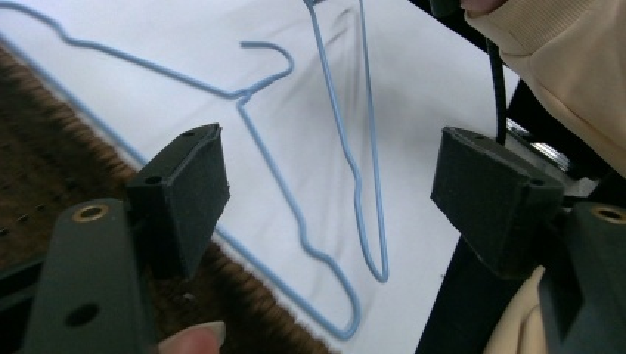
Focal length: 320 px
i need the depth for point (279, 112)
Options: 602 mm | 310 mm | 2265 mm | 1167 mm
310 mm
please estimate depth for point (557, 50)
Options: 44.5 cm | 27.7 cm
27.7 cm
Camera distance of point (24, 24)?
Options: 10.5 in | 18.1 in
10.5 in
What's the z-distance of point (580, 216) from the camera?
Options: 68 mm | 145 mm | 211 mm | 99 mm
68 mm
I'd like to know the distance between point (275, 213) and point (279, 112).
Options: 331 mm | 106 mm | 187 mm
106 mm
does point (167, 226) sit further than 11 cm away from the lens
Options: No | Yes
No
